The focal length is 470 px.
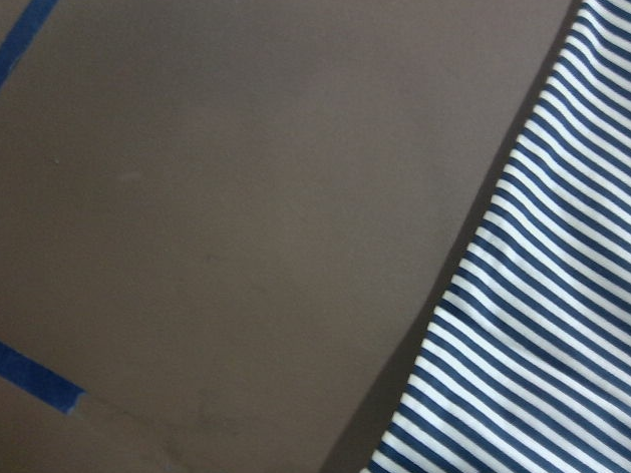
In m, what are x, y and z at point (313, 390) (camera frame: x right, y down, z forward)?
(-0.001, 0.053, 0.161)

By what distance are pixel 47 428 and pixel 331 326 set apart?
0.340 feet

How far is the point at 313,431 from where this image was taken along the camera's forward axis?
159 millimetres

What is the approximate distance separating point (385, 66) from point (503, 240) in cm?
7.8

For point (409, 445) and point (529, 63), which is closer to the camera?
point (409, 445)

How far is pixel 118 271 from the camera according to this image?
16.7 centimetres

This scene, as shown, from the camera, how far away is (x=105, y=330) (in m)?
0.164

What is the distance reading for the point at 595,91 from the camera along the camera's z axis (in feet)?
0.577

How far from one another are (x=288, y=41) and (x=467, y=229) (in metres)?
0.099

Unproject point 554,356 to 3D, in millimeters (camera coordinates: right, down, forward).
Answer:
(83, 42, 161)

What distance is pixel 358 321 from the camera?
164 mm

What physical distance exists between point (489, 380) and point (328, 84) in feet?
0.397

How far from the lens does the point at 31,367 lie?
0.163m

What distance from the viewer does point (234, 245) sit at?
0.552 ft

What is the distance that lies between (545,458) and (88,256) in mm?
172

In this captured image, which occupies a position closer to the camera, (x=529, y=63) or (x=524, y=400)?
(x=524, y=400)

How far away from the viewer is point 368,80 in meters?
0.177

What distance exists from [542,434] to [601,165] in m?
0.098

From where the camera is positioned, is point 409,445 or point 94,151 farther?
point 94,151

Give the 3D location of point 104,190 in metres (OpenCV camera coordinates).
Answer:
(-0.077, -0.017, 0.172)

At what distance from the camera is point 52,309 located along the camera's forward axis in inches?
6.52
